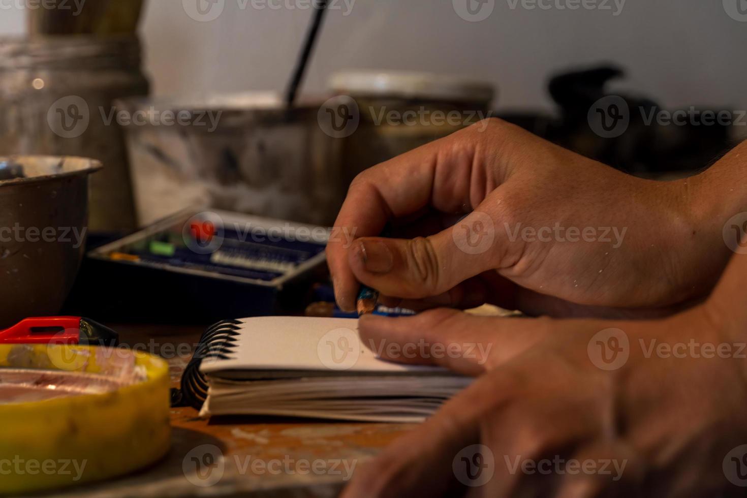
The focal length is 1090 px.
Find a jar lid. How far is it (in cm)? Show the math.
Pixel: (411, 85)
Edges: (330, 81), (494, 91)
Apparent span = √((494 - 330)² + (91 - 81)²) = 164 px
Real span ≈ 9.7 cm
Depth = focal length × real span / apparent span = 1090 × 9.7 / 164 = 64.5 cm
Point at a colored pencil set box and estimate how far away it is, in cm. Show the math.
Pixel: (203, 269)
Edges: (78, 284), (322, 255)
Apparent span = √((322 - 78)² + (284 - 255)²) = 246 px
Real span ≈ 10.7 cm
Depth = focal length × real span / apparent span = 1090 × 10.7 / 246 = 47.4 cm
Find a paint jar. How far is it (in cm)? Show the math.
Pixel: (231, 159)
Edges: (128, 146), (339, 173)
Apparent span = √((339 - 128)² + (173 - 146)²) = 213 px
Real span ≈ 11.8 cm
Depth = focal length × real span / apparent span = 1090 × 11.8 / 213 = 60.4 cm
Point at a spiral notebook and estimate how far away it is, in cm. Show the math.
Pixel: (310, 372)
Edges: (191, 364), (462, 388)
Apparent span = √((462 - 191)² + (388 - 364)²) = 272 px
Real span ≈ 9.3 cm
Depth = focal length × real span / apparent span = 1090 × 9.3 / 272 = 37.3 cm
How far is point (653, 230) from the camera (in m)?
0.407
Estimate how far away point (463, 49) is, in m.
0.789
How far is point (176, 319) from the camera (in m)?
0.473
